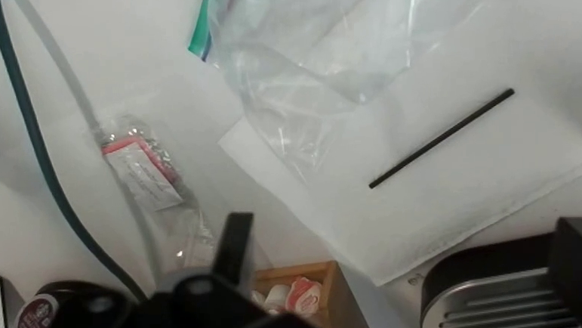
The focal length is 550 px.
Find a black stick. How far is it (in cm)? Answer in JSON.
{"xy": [506, 94], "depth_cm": 34.6}
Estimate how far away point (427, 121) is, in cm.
36.9
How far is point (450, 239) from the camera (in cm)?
42.5
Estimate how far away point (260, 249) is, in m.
0.48
